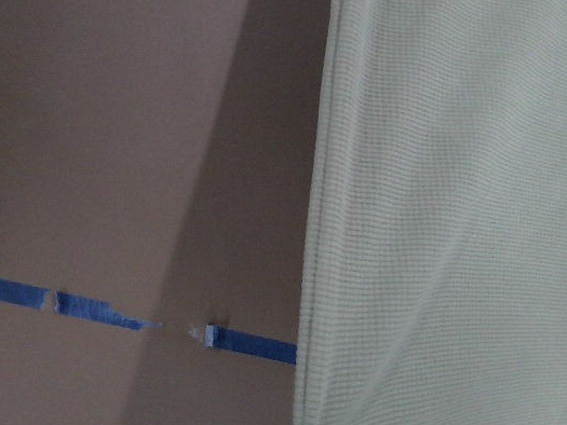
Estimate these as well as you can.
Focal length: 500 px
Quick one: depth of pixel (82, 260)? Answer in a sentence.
The z-distance from the camera to pixel (82, 260) is 23.0 cm.
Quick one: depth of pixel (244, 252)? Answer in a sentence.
The z-distance from the camera to pixel (244, 252) is 24.2 cm.
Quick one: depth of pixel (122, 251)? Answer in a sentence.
The z-distance from the camera to pixel (122, 251) is 23.3 cm.
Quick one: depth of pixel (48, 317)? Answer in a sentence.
The z-distance from the camera to pixel (48, 317) is 22.7 cm.
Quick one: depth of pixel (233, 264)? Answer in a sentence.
The z-distance from the camera to pixel (233, 264) is 24.2 cm.
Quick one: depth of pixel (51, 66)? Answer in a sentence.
The z-distance from the camera to pixel (51, 66) is 22.2 cm.
